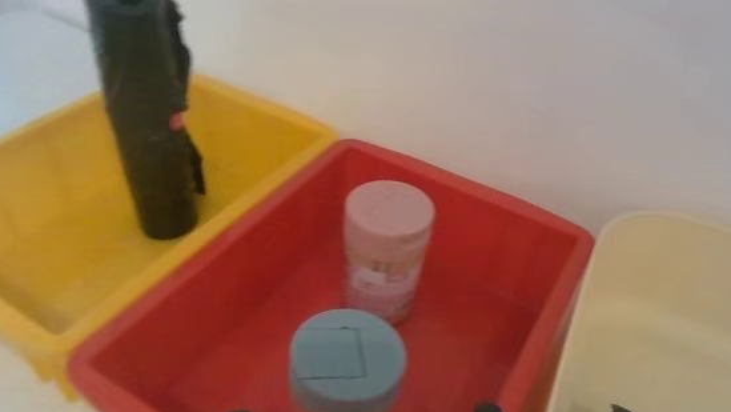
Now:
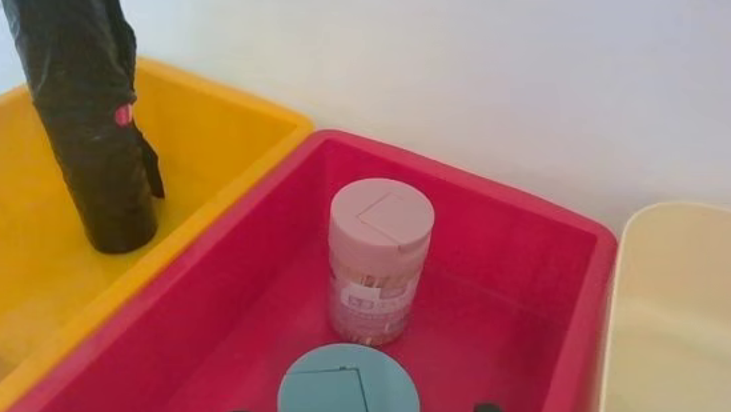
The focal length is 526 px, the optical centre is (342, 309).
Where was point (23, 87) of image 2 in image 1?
[94, 95]
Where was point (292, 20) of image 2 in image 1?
[324, 43]
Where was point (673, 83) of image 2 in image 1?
[654, 107]
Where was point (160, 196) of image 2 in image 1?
[202, 193]
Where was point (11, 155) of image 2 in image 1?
[79, 151]
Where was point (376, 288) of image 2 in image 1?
[382, 273]
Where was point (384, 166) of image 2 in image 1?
[395, 170]
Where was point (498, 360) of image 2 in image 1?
[489, 345]
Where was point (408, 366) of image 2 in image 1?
[408, 345]
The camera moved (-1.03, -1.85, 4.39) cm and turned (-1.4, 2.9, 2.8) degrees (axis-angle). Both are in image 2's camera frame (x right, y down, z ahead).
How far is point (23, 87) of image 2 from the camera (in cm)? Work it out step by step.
Same point in image 1: (94, 95)
Lens distortion: small
Without the rotation = (94, 95) rotated by (1.4, -2.9, -2.8) degrees = (47, 88)
Disparity in x = 47 - 23 = 24 px
Pixels from centre = 47 - 342 = -295 px
Depth = (focal length * move right - pixels from centre * move ahead) / disparity = (526 * (-1.03) - (-295) * 4.39) / 24 = (-541.78 - (-1295.05)) / 24 = 753.27 / 24 = 31.4 cm
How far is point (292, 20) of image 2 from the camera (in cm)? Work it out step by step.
Same point in image 1: (324, 43)
Lens distortion: small
Without the rotation = (324, 43) rotated by (1.4, -2.9, -2.8) degrees = (283, 28)
Disparity in x = 283 - 292 = -9 px, too small to triangulate
Estimated depth: about 37.3 cm
